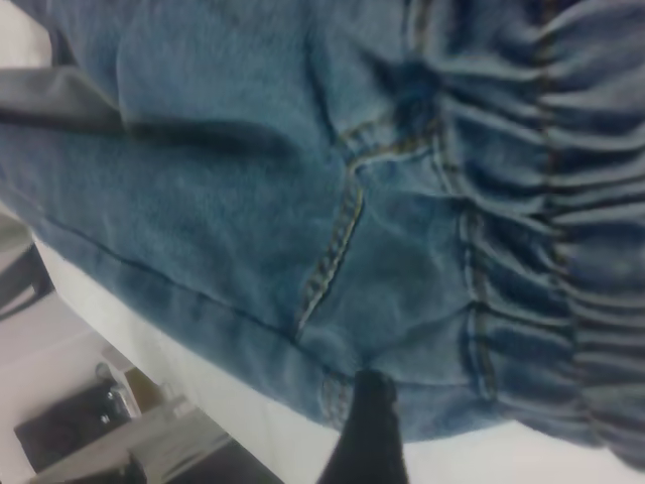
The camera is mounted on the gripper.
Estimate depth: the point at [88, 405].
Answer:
3.4 m
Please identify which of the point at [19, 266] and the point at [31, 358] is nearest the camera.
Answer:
The point at [19, 266]
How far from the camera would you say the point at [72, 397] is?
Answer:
3.3 m
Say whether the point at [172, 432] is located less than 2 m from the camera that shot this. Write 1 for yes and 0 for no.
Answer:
1
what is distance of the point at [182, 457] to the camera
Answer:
1.3 m
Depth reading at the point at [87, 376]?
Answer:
3.3 m
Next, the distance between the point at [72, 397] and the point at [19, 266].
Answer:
1.5 m
